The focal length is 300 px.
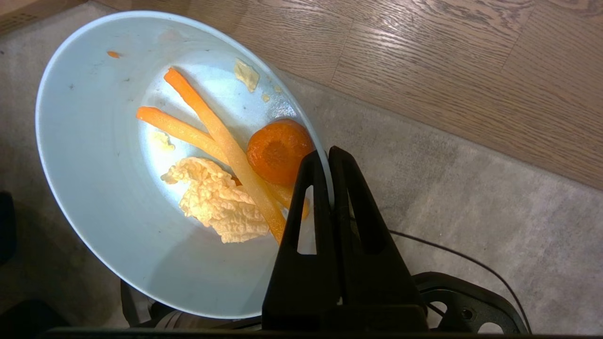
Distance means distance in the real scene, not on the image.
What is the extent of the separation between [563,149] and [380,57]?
1.397ft

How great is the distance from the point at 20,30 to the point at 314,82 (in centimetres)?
73.1

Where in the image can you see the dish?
[93,141]

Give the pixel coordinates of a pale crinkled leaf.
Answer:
[217, 200]

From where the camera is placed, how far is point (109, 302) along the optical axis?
3.091ft

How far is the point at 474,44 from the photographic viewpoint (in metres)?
0.594

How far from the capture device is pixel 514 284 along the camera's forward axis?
2.356 ft

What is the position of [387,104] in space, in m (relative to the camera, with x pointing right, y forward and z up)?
(0.184, 0.649, 0.142)

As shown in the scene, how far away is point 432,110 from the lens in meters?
0.639

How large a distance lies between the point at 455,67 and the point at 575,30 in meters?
0.215

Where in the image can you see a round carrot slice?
[277,150]

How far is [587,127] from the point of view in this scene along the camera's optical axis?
0.604m

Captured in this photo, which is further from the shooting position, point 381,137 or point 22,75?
point 22,75

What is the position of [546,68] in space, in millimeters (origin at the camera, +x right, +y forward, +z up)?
(480, 587, 200)

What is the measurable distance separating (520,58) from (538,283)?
520 mm

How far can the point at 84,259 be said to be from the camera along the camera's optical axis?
90.6cm

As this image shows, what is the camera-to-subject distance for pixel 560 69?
0.584 m

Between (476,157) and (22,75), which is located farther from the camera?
(22,75)

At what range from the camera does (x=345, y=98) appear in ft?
2.159
